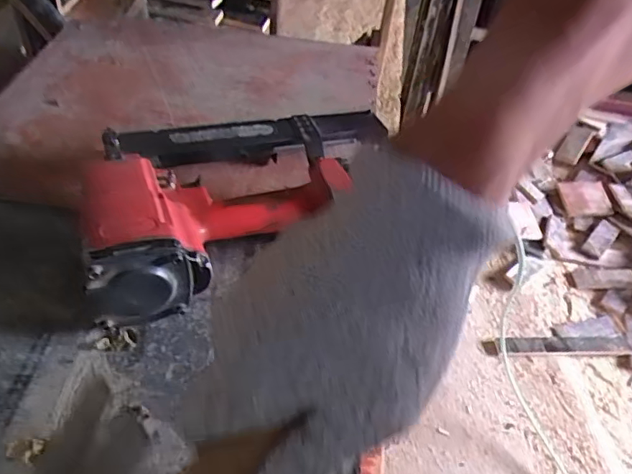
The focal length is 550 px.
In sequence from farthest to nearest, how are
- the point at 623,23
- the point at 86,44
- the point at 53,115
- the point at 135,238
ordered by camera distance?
the point at 86,44 → the point at 53,115 → the point at 135,238 → the point at 623,23

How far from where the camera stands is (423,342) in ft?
0.595

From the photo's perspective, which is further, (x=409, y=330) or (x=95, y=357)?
(x=95, y=357)

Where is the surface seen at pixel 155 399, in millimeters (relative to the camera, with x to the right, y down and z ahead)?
(-118, 120, 407)

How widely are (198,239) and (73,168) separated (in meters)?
0.191

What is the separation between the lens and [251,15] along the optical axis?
1184 mm

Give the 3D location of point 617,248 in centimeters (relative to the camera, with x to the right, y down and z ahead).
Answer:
(102.5, 4.0, 187.6)

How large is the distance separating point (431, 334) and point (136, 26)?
0.761 m

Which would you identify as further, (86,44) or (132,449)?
(86,44)

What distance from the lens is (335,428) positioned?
181mm

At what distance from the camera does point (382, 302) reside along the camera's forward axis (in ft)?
0.586

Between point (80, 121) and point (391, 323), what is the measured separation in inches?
22.03

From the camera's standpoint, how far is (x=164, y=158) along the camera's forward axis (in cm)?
53.6

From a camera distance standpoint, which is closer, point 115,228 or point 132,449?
point 132,449

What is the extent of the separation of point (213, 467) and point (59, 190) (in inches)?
17.24

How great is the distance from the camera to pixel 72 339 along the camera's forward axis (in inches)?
17.03

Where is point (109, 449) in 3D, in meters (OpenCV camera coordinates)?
(-0.057, 0.058, 0.152)

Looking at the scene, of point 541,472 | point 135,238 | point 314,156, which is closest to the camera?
point 135,238

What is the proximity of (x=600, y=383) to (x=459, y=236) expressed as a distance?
1.551 metres

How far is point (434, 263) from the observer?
7.20 inches

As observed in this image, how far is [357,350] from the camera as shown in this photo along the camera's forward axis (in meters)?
0.177

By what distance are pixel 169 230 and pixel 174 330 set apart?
0.277ft

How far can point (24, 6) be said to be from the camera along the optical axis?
867mm
